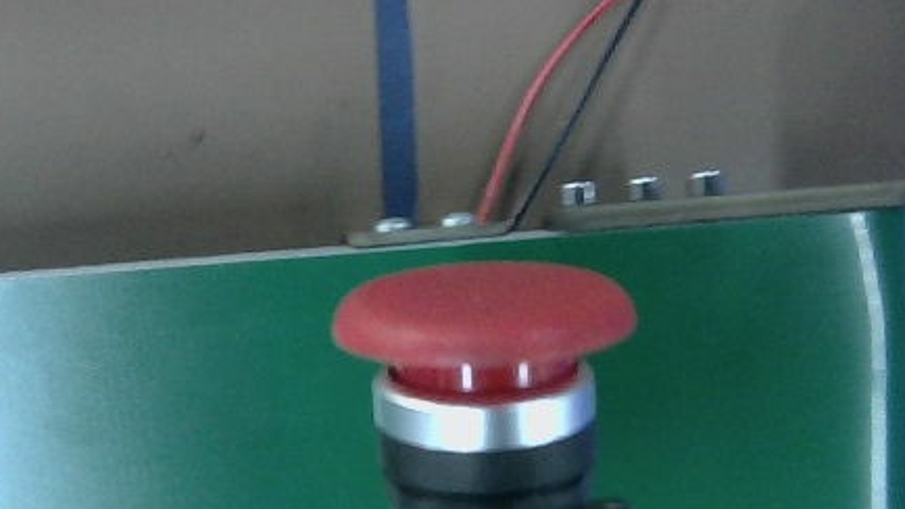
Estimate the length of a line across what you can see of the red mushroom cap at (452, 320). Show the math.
Actual size: about 4.3 cm
Endpoints: (336, 315), (634, 328)
Apparent size = sqrt((634 - 336)^2 + (328 - 315)^2) = 298 px
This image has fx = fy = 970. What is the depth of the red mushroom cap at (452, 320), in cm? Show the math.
Distance = focal length * actual size / apparent size = 970 * 4.3 / 298 = 14.0 cm
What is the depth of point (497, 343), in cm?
13.0
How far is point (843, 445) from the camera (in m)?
0.22
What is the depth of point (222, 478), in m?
0.21
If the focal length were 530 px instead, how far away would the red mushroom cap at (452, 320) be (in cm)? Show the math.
Distance = focal length * actual size / apparent size = 530 * 4.3 / 298 = 7.6 cm
